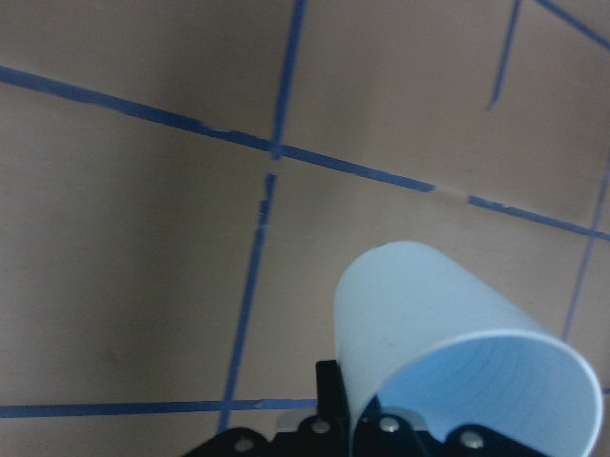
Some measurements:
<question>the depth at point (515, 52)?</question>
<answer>0.403 metres</answer>
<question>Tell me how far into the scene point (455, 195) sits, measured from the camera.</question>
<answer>0.415 metres</answer>
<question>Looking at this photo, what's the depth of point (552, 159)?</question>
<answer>0.443 metres</answer>
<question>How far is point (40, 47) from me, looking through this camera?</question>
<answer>0.287 metres</answer>
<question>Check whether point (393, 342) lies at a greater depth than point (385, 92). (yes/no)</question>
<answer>no</answer>
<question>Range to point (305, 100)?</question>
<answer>0.351 metres</answer>
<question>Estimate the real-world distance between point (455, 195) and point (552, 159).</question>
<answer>0.118 metres</answer>
